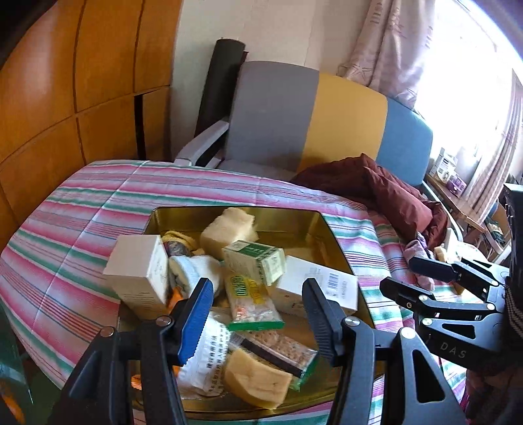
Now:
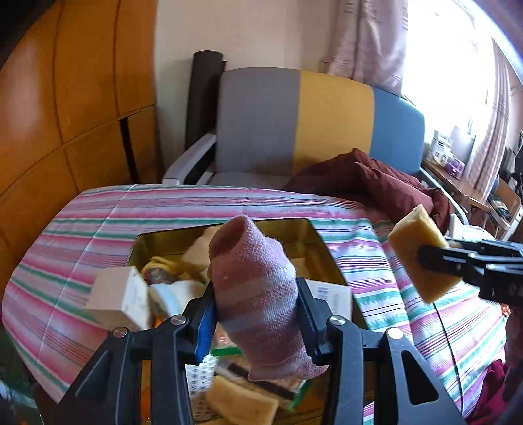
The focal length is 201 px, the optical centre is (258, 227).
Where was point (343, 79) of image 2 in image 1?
[359, 86]
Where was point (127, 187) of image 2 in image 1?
[139, 162]
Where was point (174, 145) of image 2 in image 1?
[184, 128]
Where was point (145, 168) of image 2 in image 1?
[152, 147]
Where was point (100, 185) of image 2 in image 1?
[108, 159]
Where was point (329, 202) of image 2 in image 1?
[336, 200]
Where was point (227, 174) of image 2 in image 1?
[235, 162]
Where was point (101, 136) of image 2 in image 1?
[115, 110]
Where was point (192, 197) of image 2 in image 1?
[206, 179]
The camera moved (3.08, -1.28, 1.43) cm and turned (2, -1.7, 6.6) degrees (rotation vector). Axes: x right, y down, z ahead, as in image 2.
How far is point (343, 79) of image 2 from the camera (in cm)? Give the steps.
Same point in image 1: (359, 86)
Lens distortion: too large to triangulate
Depth: about 64.8 cm
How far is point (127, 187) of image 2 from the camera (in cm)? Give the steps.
Same point in image 1: (139, 162)
Lens distortion: too large to triangulate
Depth: about 44.8 cm
